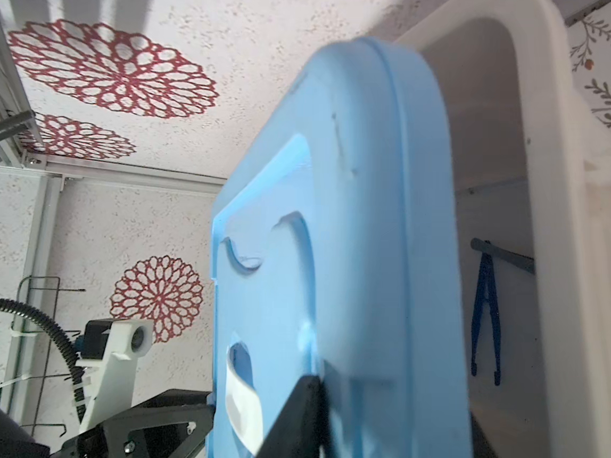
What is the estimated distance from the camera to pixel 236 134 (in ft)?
2.060

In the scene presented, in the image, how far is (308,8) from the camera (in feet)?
1.071

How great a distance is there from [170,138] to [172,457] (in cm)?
47.6

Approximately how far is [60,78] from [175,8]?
0.227 metres

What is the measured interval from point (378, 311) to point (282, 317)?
8.2cm

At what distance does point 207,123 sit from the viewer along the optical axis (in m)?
0.591

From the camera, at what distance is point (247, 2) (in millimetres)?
328

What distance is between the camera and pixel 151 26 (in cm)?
37.7

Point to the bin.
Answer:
[560,159]

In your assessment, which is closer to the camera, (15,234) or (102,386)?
(102,386)

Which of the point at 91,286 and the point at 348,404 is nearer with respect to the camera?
the point at 348,404

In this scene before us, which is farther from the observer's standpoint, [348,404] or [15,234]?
[15,234]

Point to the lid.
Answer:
(356, 241)

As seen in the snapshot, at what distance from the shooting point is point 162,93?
510mm

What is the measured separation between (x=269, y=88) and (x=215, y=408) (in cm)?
34.3

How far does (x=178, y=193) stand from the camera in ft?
2.928

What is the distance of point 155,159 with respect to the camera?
78.4cm

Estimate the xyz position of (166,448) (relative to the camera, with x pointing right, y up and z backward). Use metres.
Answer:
(-0.106, -0.164, -0.333)

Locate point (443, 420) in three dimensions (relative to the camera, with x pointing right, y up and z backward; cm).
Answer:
(2.4, -3.1, -6.2)
